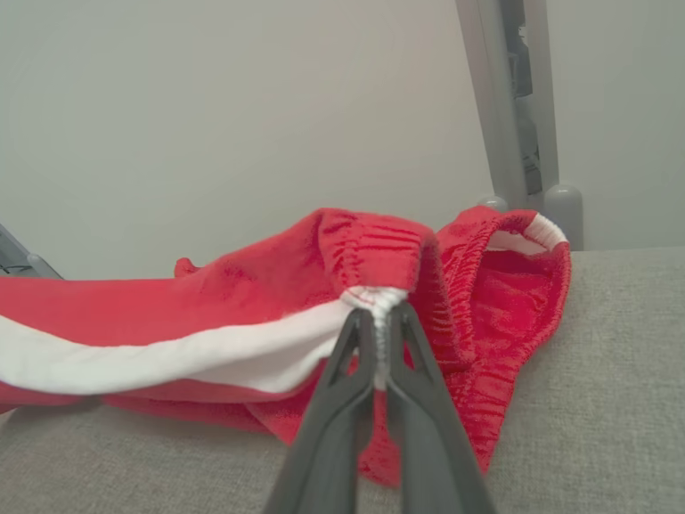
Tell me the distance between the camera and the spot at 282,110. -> ~51.0 cm
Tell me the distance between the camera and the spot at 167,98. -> ~56.4 cm
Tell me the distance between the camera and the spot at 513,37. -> ~37.7 cm
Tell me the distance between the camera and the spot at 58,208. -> ~80.3 cm
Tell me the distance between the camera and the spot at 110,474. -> ~20.1 cm
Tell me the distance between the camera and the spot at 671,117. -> ~36.3 cm
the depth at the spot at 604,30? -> ~34.8 cm
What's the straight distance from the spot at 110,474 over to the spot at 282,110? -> ~40.8 cm
